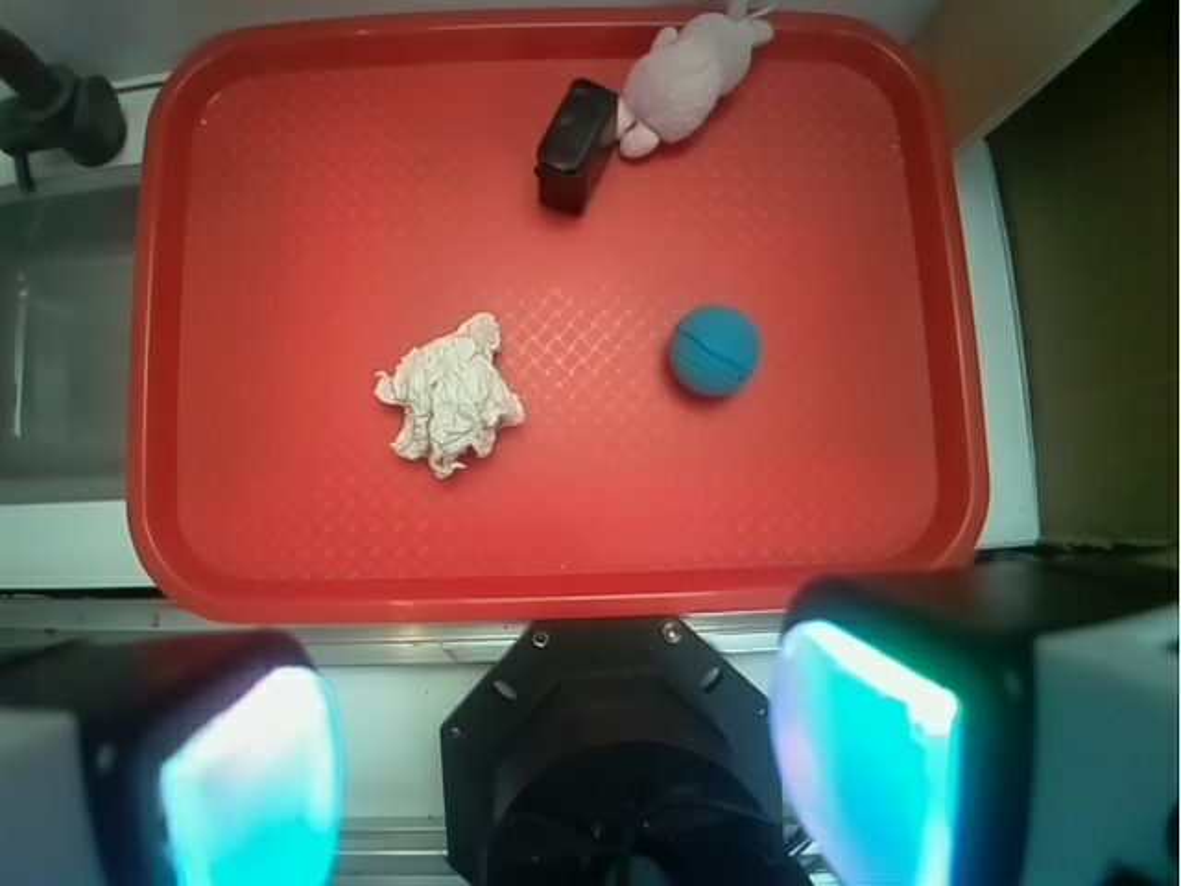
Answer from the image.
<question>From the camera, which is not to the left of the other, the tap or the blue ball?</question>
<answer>The blue ball.</answer>
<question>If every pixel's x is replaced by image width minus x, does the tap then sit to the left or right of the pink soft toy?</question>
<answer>Right.</answer>
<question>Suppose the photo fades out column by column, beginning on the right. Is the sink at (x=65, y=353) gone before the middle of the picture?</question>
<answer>No.</answer>
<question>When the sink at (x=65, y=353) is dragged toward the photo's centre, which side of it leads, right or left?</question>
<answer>Right.</answer>
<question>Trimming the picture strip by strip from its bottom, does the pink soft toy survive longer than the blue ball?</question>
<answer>Yes.</answer>
